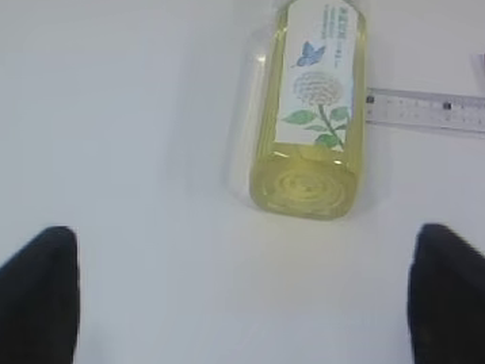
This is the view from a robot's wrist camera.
1. What's the horizontal offset of the bottle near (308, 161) from the tool tip in this view?
1) left by 1.4 in
2) right by 1.4 in
2
2. How much reach is still needed along the approach axis to get level with the bottle?
1) 6.0 in
2) 4.3 in
3) 11.9 in
4) 8.5 in
4
